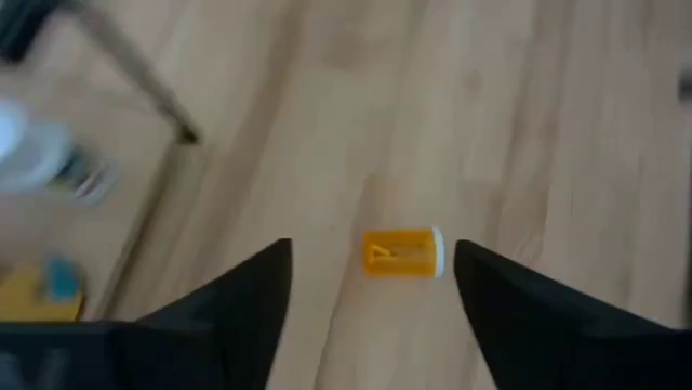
The arm's lateral step to align the jaws with the bottle is 4 cm to the right.
Counting only the direction the gripper points, the bottle is ahead of the jaw tips by 18 cm.
